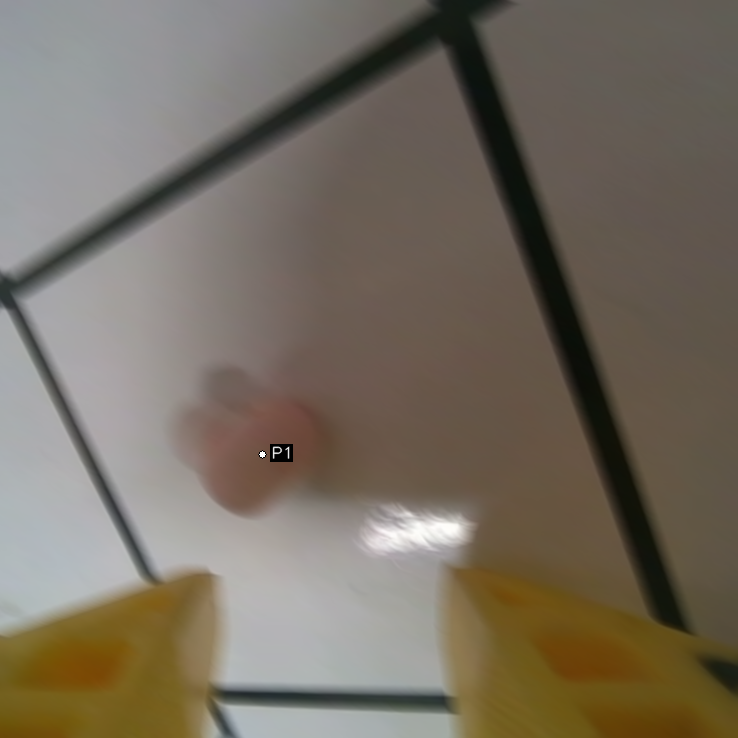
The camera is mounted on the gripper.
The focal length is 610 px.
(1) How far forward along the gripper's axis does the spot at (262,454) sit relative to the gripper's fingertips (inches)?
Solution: Around 0.4in.
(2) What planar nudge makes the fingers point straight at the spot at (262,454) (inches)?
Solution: Left 0.4in, then up 0.8in.
